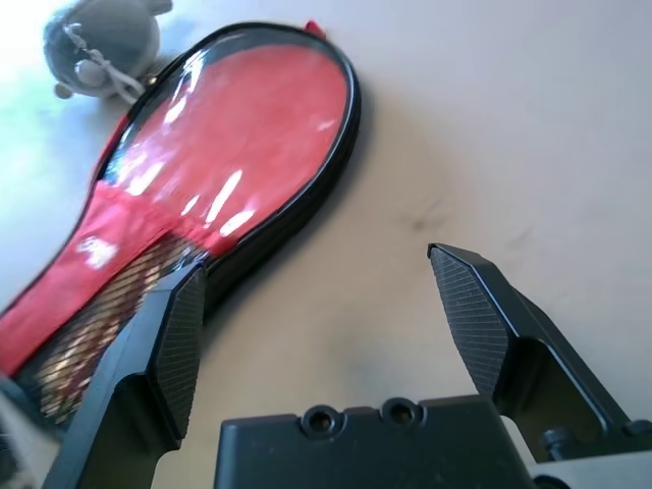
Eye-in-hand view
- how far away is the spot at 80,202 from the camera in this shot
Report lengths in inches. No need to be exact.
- 11 inches
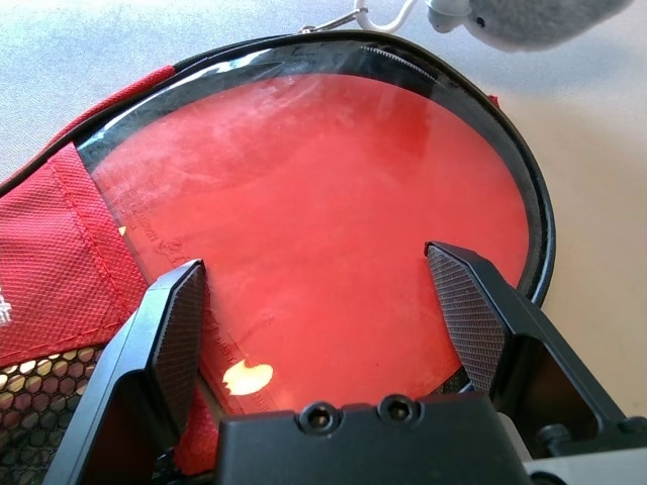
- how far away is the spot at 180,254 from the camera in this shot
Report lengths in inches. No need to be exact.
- 5 inches
